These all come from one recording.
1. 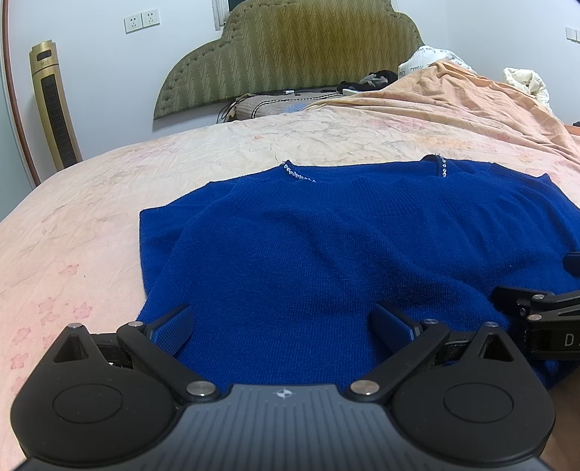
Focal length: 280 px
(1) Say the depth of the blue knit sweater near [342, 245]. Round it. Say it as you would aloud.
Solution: Seven inches.
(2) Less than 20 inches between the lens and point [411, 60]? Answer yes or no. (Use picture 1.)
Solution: No.
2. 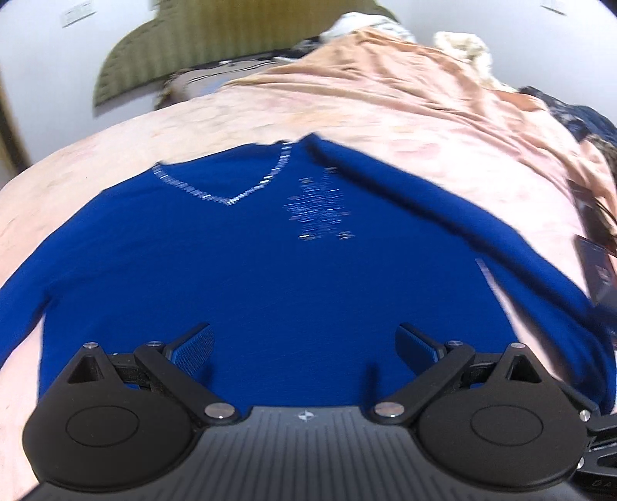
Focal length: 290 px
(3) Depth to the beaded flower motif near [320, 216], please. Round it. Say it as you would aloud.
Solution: Eleven inches.
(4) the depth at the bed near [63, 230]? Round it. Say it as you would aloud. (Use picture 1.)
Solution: Ten inches.
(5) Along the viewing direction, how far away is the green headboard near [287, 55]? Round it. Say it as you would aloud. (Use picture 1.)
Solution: Forty-nine inches.
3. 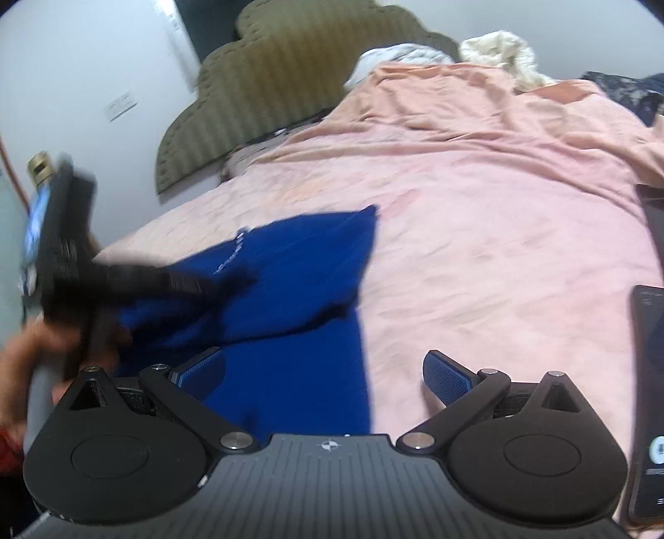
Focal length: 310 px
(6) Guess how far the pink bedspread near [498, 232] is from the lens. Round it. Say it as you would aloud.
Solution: Nine inches.
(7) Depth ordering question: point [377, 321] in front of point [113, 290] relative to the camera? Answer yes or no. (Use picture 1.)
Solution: Yes.
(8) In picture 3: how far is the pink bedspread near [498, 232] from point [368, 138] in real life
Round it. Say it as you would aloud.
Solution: Fourteen inches.
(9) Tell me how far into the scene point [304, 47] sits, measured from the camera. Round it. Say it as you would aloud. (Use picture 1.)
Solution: Forty-nine inches.
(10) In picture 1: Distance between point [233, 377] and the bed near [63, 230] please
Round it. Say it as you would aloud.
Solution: Twelve inches.
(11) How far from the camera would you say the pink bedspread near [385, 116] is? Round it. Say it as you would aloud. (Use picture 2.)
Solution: Eighteen inches.
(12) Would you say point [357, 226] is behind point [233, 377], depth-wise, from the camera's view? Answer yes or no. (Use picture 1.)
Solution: Yes.
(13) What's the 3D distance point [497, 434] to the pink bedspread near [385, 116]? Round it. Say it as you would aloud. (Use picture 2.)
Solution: Twenty inches.
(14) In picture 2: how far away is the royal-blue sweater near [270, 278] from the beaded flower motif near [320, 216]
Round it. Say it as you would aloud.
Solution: Three inches.
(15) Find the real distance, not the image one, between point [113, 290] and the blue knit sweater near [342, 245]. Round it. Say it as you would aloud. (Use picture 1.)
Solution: Seven inches.
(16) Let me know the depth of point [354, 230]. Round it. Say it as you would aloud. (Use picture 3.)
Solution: Twelve inches.
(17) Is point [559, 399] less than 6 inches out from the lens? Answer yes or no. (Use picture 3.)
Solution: Yes.
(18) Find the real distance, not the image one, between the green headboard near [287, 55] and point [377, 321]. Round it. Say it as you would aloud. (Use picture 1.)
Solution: Fifty-eight inches.
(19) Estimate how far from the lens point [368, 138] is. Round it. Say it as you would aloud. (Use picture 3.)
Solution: Twenty-one inches.
